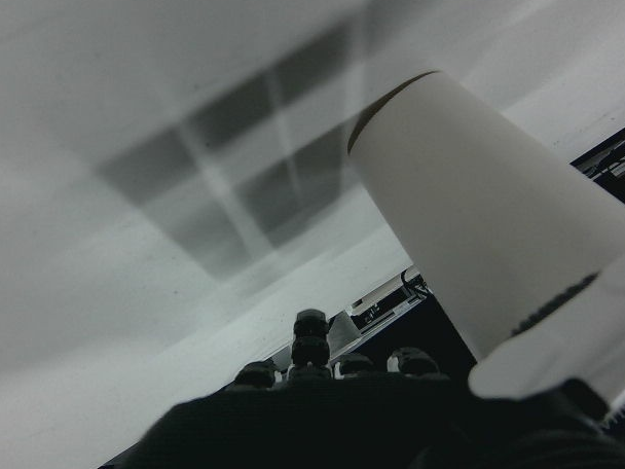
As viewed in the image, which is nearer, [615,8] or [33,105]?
[33,105]

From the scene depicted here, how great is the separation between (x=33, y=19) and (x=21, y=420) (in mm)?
224

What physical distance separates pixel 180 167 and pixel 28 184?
4.0 cm

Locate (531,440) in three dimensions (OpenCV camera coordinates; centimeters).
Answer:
(3.1, 3.0, 6.8)

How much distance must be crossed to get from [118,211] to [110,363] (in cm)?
13.3

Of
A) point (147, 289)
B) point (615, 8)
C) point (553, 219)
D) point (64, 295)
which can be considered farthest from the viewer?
point (615, 8)

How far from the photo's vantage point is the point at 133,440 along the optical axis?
447 mm

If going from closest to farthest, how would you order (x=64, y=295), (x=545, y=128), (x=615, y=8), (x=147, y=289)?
(x=64, y=295) → (x=147, y=289) → (x=615, y=8) → (x=545, y=128)

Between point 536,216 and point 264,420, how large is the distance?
0.300 ft

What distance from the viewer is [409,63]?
0.162 meters

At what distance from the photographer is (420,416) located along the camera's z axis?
0.271 feet

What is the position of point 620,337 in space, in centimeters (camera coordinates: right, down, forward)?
(4.8, 1.6, 7.4)

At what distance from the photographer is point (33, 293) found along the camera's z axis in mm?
150

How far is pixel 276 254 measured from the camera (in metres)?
0.244

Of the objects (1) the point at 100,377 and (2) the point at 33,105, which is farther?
(1) the point at 100,377

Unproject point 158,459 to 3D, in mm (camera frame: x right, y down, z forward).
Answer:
(-25, 37, 78)

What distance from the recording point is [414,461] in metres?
0.076

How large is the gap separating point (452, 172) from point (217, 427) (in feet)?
0.334

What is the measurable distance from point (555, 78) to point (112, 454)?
1.541ft

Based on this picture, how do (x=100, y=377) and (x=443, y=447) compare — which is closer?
(x=443, y=447)

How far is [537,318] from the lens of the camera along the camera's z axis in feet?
0.261

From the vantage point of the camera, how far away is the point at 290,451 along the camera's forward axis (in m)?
0.079

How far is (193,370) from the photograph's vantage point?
35.5 cm
